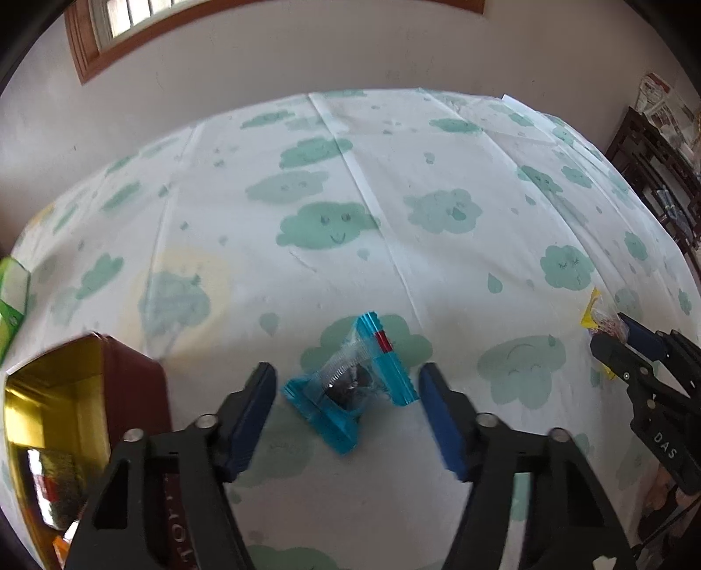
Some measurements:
Input: Give the 3D distance separating the dark red tin at (131, 381) and the blue-wrapped snack at (353, 384).
Output: 4.2 inches.
Input: Depth of the dark red tin at (131, 381) from the viewer?
Output: 3.7 inches.
Input: Compared with the spot at (362, 222), is the blue-wrapped snack at (353, 384) closer to the camera?
Output: Yes.
